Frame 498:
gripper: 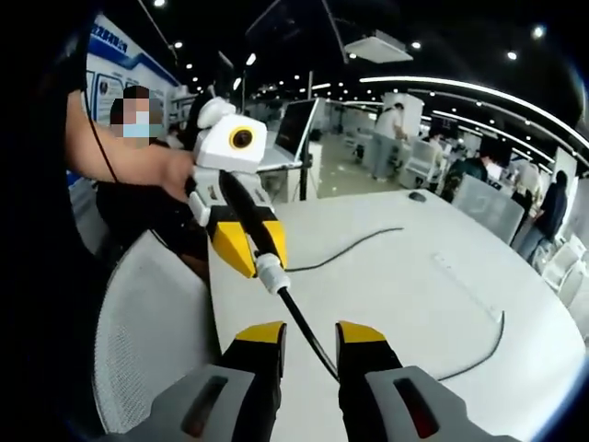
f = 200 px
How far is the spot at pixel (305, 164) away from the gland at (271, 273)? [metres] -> 0.708 meters
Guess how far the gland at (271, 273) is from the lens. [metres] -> 0.135 meters
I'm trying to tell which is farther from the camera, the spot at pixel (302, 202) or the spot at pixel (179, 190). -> the spot at pixel (302, 202)
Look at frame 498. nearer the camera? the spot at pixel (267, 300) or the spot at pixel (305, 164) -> the spot at pixel (267, 300)
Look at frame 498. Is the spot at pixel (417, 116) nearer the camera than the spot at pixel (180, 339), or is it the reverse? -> the spot at pixel (180, 339)
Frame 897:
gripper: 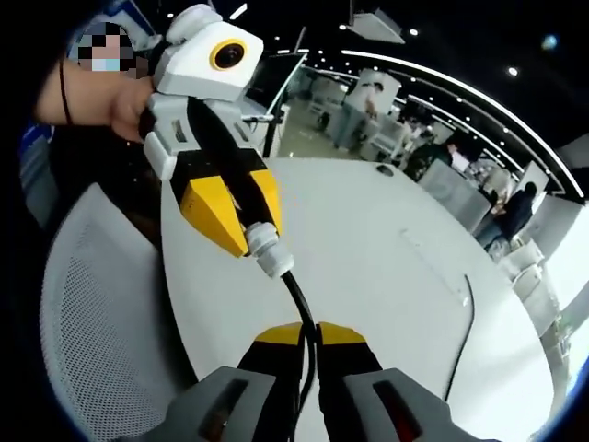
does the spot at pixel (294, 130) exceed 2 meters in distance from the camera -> yes
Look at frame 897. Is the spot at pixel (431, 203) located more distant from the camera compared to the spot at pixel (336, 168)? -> yes
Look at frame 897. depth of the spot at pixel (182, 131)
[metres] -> 0.091 meters
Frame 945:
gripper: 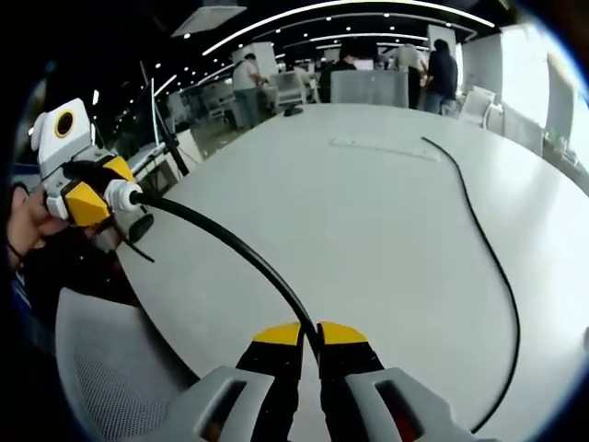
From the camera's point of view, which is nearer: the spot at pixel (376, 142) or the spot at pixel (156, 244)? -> the spot at pixel (156, 244)
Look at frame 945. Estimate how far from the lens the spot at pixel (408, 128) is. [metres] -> 0.545 meters
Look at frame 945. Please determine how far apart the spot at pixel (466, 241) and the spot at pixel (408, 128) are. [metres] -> 0.508 meters
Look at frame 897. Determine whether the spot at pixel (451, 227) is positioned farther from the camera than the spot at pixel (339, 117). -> no
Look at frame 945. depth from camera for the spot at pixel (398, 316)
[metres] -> 0.182 meters
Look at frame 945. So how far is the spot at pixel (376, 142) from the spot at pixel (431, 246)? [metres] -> 0.367 meters
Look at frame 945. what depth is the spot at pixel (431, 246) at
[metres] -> 0.232 meters
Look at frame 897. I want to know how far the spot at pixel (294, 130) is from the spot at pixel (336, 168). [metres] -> 3.366 meters
